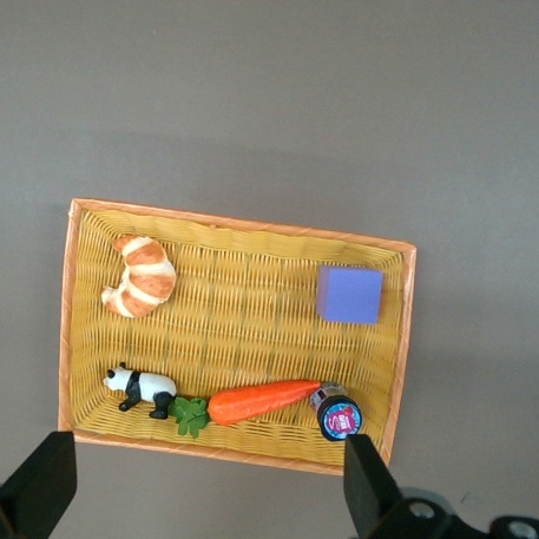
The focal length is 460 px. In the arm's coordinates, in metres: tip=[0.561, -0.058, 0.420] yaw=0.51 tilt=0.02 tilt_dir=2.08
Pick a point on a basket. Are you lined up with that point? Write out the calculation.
Basket: at (238, 323)
Spot straight below the gripper: (231, 314)
Error right in the image ≈ 0.009 m
Error up in the image ≈ -0.012 m
Image right, in the arm's axes = (cos(yaw), sin(yaw)) = (cos(0.51), sin(0.51)) = (0.873, 0.488)
Image up, in the arm's axes = (-sin(yaw), cos(yaw)) = (-0.488, 0.873)
Move = error right × image right + error up × image up = 0.009 × (0.873, 0.488) + (-0.012) × (-0.488, 0.873) = (0.014, -0.006) m
New position = tip + move = (0.561, -0.058) + (0.014, -0.006) = (0.575, -0.064) m
Length of the move = √(0.014² + (-0.006)²) = 0.015 m
Lined up (within 0.02 m)? 0.015 < 0.02, so yes
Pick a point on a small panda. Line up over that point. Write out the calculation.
Small panda: at (152, 388)
Spot straight below the gripper: (231, 314)
Error right in the image ≈ -0.098 m
Error up in the image ≈ -0.086 m
Image right, in the arm's axes = (cos(yaw), sin(yaw)) = (cos(0.51), sin(0.51)) = (0.873, 0.488)
Image up, in the arm's axes = (-sin(yaw), cos(yaw)) = (-0.488, 0.873)
Move = error right × image right + error up × image up = -0.098 × (0.873, 0.488) + (-0.086) × (-0.488, 0.873) = (-0.044, -0.123) m
New position = tip + move = (0.561, -0.058) + (-0.044, -0.123) = (0.517, -0.181) m
Length of the move = √((-0.044)² + (-0.123)²) = 0.131 m
Lined up to begin with (within 0.02 m)? 0.131 ≥ 0.02, so no
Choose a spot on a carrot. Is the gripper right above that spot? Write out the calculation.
Carrot: at (230, 406)
Spot straight below the gripper: (231, 314)
Error right in the image ≈ -0.003 m
Error up in the image ≈ -0.110 m
Image right, in the arm's axes = (cos(yaw), sin(yaw)) = (cos(0.51), sin(0.51)) = (0.873, 0.488)
Image up, in the arm's axes = (-sin(yaw), cos(yaw)) = (-0.488, 0.873)
Move = error right × image right + error up × image up = -0.003 × (0.873, 0.488) + (-0.110) × (-0.488, 0.873) = (0.051, -0.097) m
New position = tip + move = (0.561, -0.058) + (0.051, -0.097) = (0.612, -0.155) m
Length of the move = √(0.051² + (-0.097)²) = 0.110 m
Lined up (within 0.02 m)? 0.110 ≥ 0.02, so no
